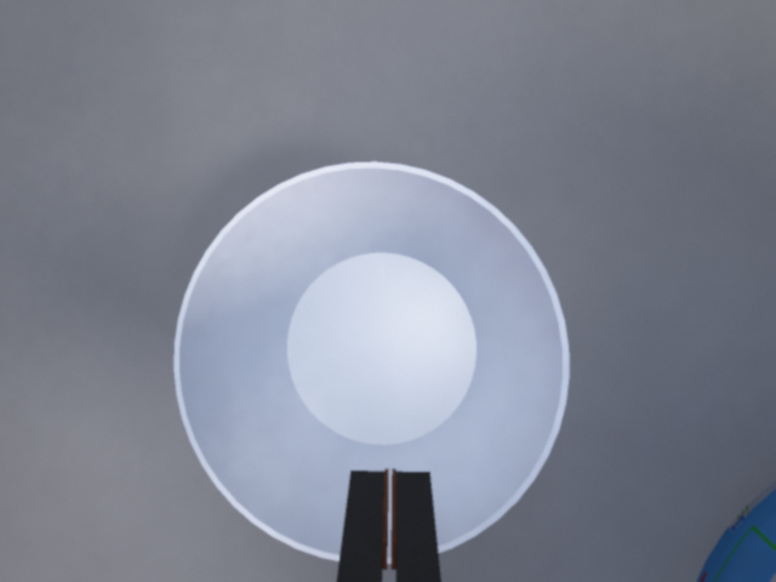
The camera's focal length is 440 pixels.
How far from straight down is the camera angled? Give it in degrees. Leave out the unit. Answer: 7
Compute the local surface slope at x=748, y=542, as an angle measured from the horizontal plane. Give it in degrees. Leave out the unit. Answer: 72
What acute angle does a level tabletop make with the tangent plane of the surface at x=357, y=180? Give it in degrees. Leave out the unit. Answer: 68
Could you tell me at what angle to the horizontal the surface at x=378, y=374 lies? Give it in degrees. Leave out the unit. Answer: 0
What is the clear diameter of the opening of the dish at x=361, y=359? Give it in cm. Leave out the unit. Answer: 12.2
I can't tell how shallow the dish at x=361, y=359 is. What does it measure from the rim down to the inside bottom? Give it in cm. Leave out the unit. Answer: 4.3
